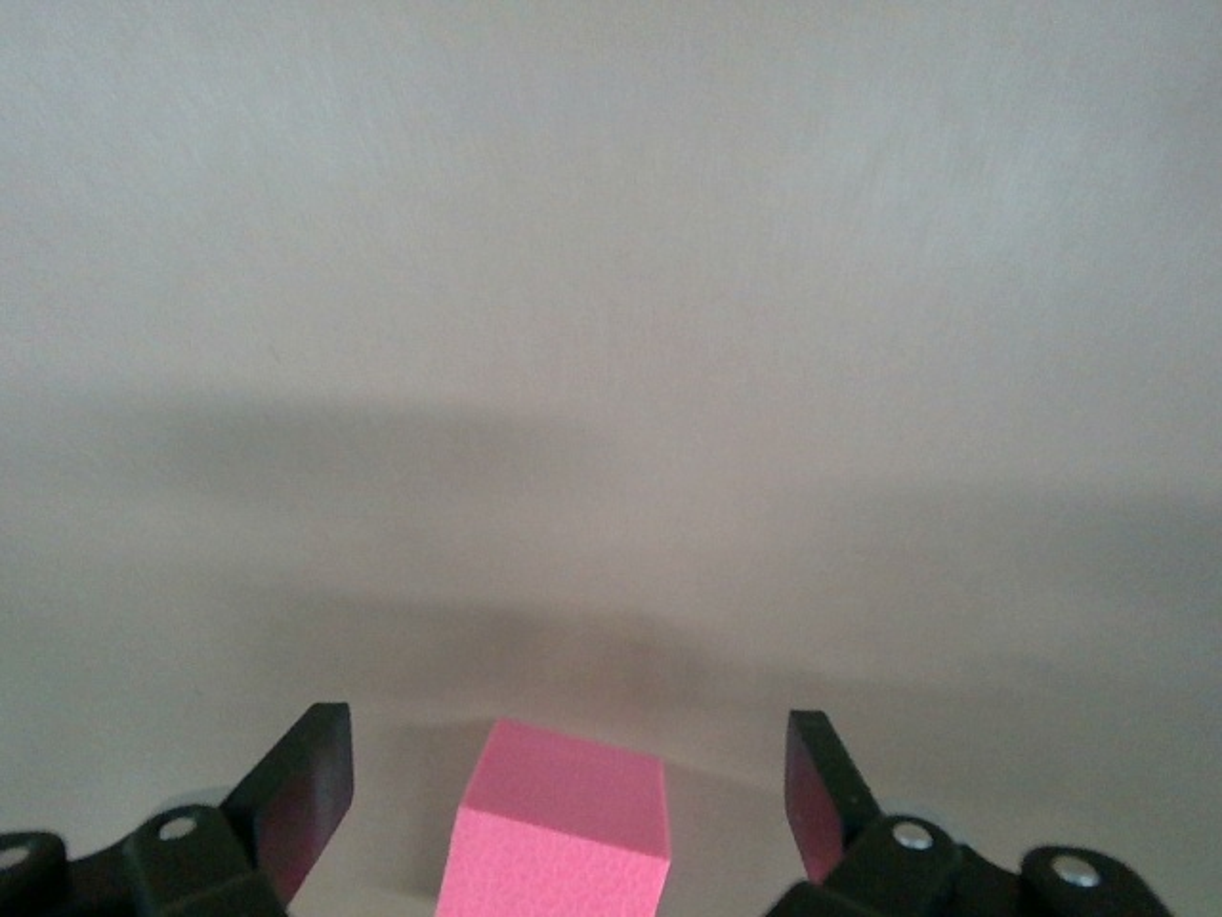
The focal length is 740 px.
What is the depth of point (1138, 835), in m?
0.251
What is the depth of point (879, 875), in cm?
9.7
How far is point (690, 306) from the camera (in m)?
0.222
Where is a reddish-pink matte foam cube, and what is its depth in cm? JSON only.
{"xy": [562, 830], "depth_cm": 19.8}
